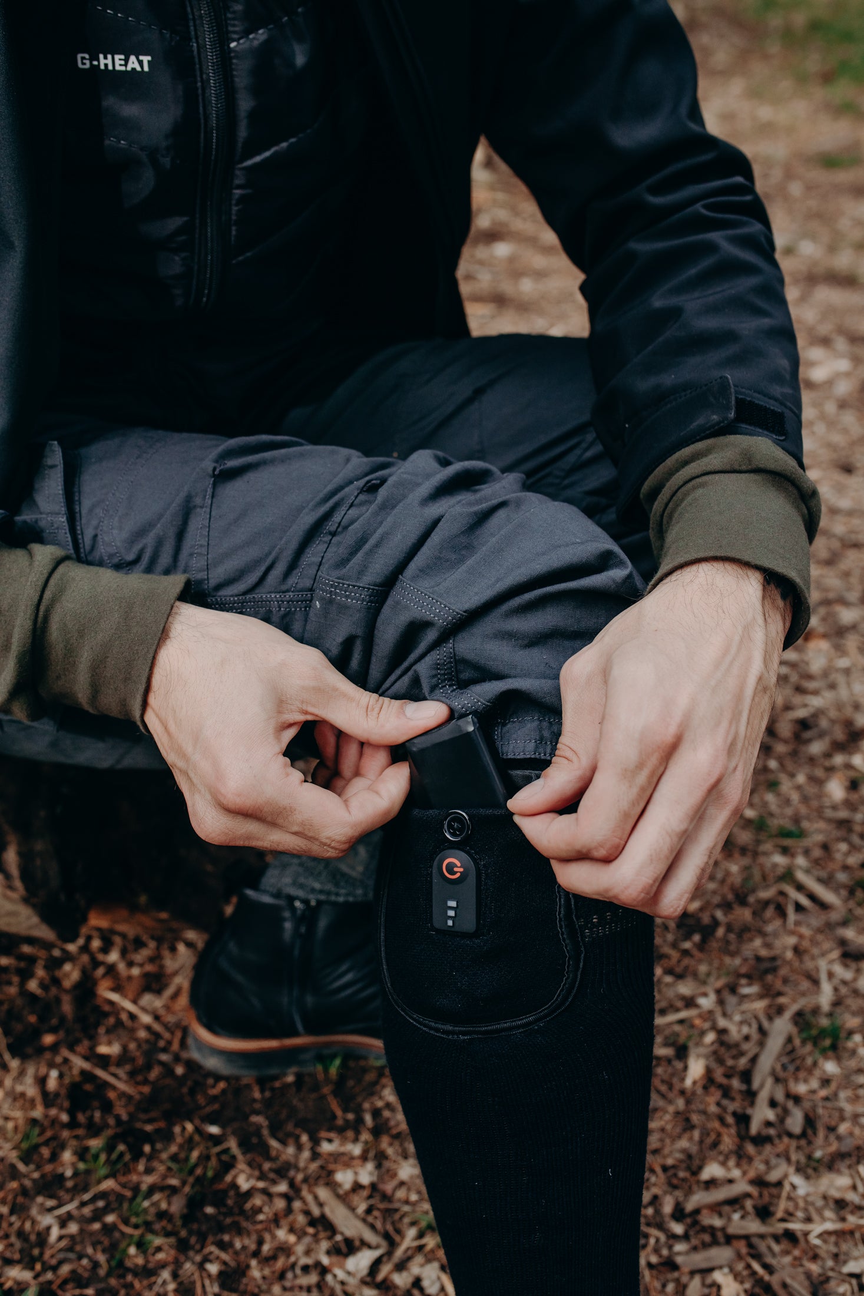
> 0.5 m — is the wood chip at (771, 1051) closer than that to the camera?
nope
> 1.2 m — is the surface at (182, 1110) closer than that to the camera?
yep
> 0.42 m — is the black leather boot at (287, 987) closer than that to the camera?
nope
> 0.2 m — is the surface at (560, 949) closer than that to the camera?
nope
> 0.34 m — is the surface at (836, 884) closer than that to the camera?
nope
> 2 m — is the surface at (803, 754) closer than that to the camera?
yep
